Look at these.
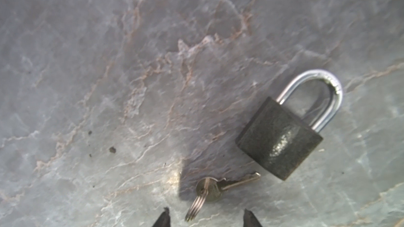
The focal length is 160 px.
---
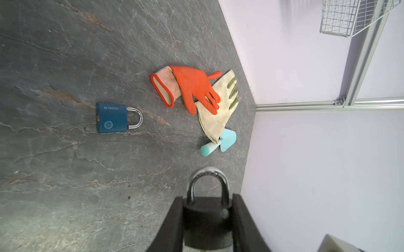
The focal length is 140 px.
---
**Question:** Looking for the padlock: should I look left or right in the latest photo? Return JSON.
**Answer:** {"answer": "left"}

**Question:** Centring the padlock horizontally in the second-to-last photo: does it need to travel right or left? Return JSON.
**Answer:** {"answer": "left"}

